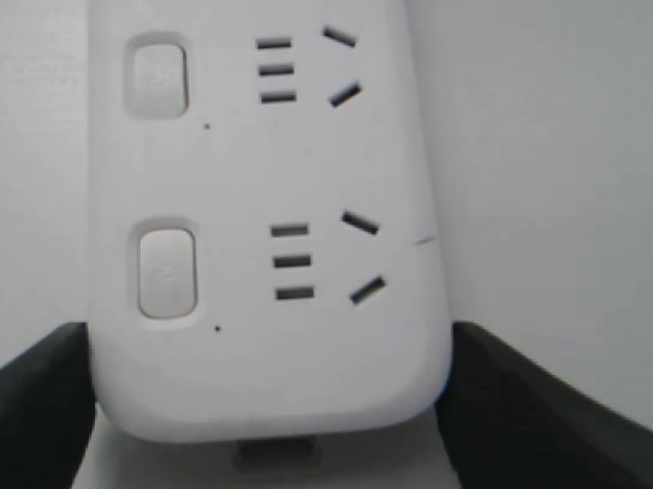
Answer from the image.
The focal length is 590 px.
- Report fingertip-to-power strip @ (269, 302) range.
- 2.1 centimetres
